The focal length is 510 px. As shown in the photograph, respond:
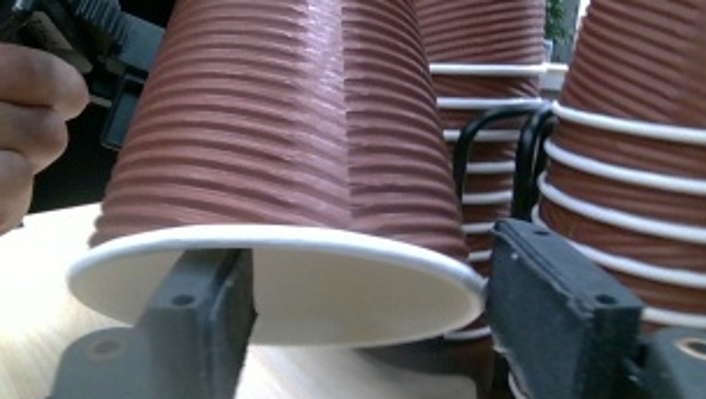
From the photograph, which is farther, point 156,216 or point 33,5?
point 33,5

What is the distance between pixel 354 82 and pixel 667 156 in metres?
0.107

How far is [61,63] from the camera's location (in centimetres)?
17.4

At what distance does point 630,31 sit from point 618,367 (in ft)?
0.403

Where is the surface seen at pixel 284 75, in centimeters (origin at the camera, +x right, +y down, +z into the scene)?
(-1.3, -2.3, 9.5)

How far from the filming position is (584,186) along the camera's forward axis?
0.570ft

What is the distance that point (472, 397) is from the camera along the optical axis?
23.1 cm

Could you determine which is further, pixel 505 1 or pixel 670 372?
pixel 505 1

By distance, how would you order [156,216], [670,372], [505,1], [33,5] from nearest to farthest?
[670,372], [156,216], [33,5], [505,1]

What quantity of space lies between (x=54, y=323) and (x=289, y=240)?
266 mm

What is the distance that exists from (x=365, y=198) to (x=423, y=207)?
1.3cm

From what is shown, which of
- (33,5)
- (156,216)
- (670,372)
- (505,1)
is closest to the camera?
(670,372)

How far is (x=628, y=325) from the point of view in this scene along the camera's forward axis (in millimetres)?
73

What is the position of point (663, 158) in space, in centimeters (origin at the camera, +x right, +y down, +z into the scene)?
(9.2, -1.2, 15.4)

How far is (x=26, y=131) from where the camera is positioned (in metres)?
0.168

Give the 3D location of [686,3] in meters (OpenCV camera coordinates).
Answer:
(0.093, -0.055, 0.148)

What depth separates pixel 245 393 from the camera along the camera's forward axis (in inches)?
8.97

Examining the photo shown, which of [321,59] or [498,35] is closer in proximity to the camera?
[321,59]

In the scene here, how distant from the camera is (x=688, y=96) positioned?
14.8 centimetres

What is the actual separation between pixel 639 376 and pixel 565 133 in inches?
4.95

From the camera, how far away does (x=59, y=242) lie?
0.390 metres

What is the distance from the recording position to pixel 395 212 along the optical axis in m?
0.091
